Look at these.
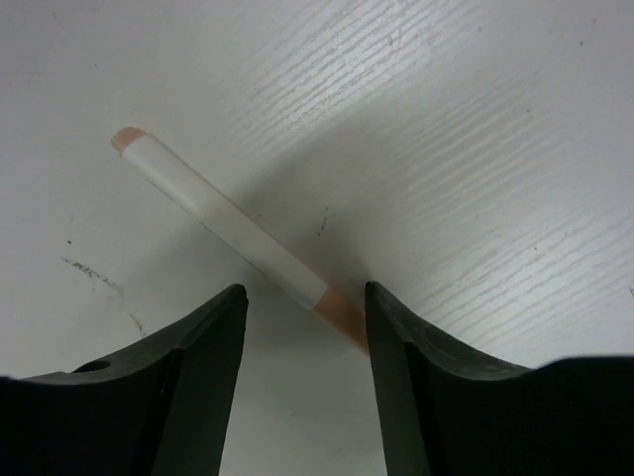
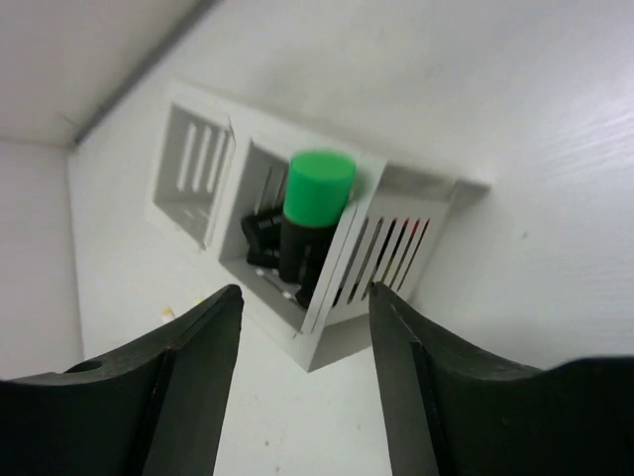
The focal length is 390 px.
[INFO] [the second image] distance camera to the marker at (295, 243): 18.3 centimetres
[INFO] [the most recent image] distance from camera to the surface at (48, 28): 48.0 centimetres
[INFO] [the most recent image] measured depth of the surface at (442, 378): 6.4 centimetres
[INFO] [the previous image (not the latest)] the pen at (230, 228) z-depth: 14.9 centimetres
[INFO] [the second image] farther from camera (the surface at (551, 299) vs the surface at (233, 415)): the surface at (233, 415)
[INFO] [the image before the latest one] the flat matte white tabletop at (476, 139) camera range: 13.4 centimetres
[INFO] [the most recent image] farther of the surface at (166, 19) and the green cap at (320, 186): the surface at (166, 19)
